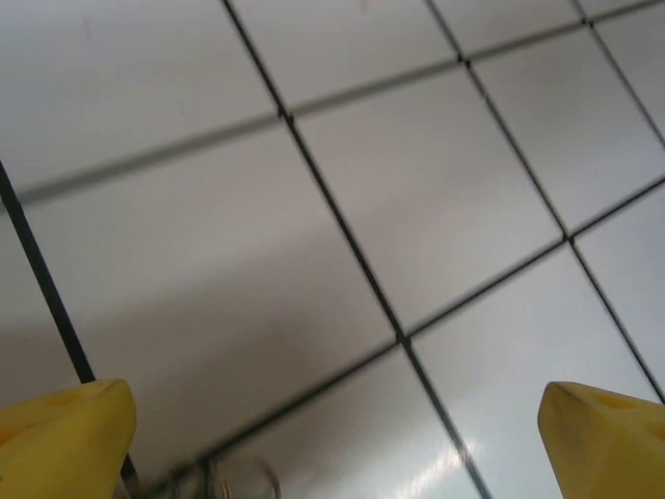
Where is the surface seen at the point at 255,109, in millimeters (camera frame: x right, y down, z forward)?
(-30, -56, 163)

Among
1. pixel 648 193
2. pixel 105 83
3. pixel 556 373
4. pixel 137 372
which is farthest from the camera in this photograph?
pixel 648 193

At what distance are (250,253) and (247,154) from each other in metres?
0.04

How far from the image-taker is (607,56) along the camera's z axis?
0.769ft

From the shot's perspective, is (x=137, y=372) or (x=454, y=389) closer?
(x=137, y=372)

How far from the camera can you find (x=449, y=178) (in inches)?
7.13

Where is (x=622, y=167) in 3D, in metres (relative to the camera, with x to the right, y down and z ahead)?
(0.154, -0.044, 0.214)

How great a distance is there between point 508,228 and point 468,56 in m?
0.09

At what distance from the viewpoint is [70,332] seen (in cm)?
12.6

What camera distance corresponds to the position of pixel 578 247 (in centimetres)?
19.2

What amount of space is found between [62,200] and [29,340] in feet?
0.15

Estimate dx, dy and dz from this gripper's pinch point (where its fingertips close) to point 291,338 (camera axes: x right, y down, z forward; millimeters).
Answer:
(-15, -4, 51)

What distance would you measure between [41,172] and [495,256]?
17.5 cm

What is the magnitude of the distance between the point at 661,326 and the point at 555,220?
72 mm

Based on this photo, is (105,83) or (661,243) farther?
(661,243)

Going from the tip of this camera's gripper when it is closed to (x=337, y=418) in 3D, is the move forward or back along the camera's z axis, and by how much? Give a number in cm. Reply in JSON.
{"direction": "forward", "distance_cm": 4.8}

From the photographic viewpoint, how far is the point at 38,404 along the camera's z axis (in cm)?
7.8

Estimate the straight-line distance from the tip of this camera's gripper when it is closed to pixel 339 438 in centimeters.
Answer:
5.5

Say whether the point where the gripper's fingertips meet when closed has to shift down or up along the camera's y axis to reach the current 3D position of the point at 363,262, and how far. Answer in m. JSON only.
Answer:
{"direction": "up", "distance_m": 0.030}

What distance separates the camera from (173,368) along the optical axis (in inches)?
5.18

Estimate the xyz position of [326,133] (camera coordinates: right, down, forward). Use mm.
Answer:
(-2, -49, 169)

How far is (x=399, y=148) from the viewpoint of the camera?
0.18 meters

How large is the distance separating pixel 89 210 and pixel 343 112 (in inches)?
4.10

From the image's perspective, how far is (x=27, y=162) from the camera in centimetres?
13.5

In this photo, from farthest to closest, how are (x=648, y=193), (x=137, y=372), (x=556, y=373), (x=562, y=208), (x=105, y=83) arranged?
(x=648, y=193) > (x=562, y=208) > (x=556, y=373) > (x=105, y=83) > (x=137, y=372)

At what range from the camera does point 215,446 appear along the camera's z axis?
12.9 cm
